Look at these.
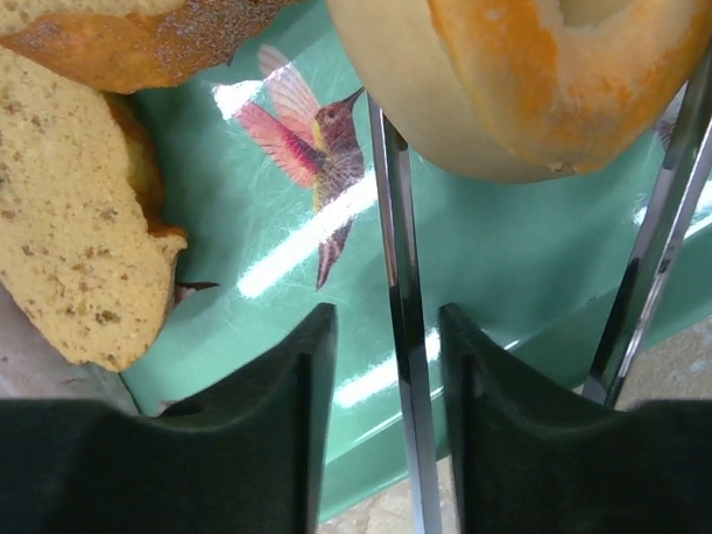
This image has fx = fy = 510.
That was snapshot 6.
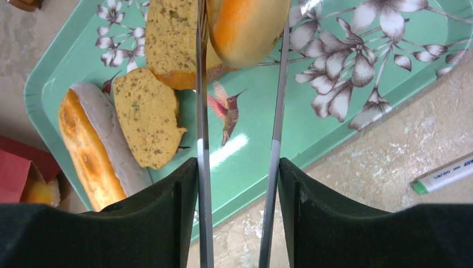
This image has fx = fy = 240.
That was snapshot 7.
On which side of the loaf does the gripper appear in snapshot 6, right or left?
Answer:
Right.
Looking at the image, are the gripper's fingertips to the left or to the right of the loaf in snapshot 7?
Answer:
Right.
